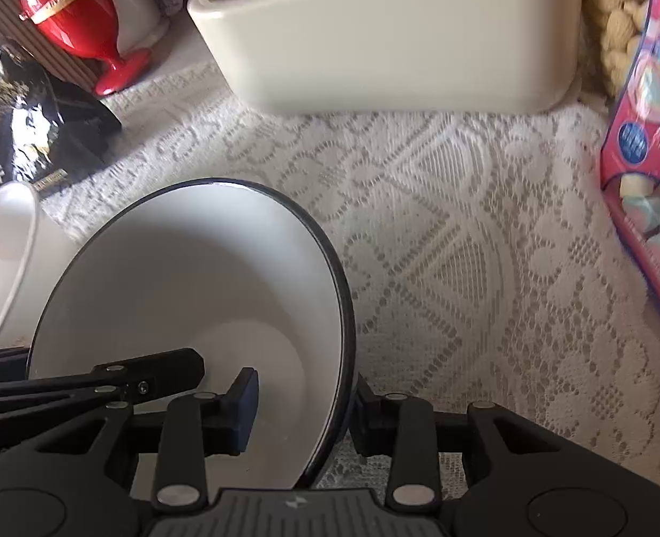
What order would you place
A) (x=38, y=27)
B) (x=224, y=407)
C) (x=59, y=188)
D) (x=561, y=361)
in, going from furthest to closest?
(x=38, y=27)
(x=59, y=188)
(x=561, y=361)
(x=224, y=407)

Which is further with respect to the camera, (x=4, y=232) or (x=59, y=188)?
(x=59, y=188)

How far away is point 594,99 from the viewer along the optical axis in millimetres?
206

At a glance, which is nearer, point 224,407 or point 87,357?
point 224,407

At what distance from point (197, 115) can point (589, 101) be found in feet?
0.998

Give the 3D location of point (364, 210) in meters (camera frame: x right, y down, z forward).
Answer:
(0.019, -0.033, 0.225)

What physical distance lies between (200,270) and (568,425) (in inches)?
6.82

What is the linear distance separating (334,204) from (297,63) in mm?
92

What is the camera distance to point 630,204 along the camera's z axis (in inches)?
6.89

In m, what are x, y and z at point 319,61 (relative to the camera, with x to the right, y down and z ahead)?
(-0.005, -0.125, 0.218)

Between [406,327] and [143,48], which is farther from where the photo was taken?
[143,48]

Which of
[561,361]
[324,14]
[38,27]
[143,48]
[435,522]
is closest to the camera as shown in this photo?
[435,522]

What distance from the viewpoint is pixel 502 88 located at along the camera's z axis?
0.206 m

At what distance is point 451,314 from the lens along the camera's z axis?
186 millimetres

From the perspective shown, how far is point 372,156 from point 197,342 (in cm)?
15.6

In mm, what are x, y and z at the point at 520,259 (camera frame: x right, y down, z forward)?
(98, -5, 190)

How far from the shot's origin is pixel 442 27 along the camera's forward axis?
17.8cm

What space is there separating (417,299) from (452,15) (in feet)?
0.490

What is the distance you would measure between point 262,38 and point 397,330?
7.12 inches

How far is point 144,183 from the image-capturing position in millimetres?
289

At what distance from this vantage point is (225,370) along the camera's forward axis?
14.8cm

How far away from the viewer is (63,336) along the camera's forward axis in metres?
0.132

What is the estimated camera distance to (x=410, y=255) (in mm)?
207
